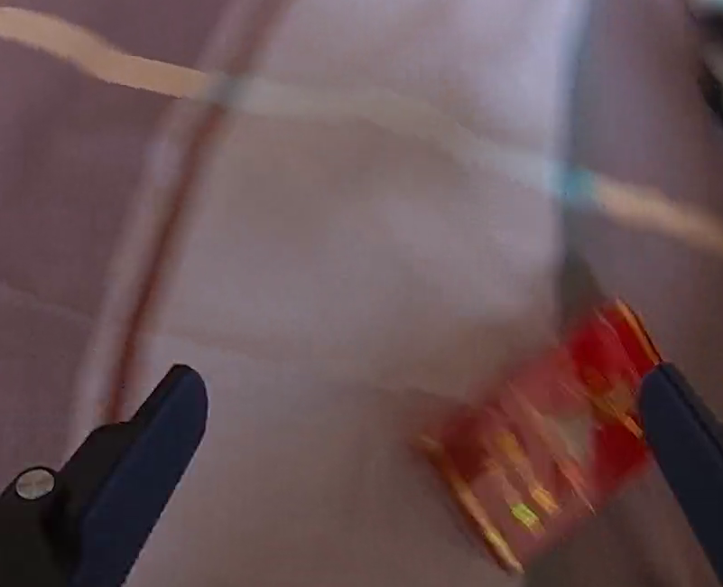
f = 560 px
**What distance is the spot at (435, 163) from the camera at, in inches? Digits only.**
8.1

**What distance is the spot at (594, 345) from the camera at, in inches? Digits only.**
7.3

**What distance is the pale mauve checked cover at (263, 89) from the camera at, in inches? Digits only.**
7.9

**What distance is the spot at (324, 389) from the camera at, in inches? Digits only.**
7.1

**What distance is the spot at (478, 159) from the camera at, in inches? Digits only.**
8.3

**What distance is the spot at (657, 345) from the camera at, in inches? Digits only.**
8.1

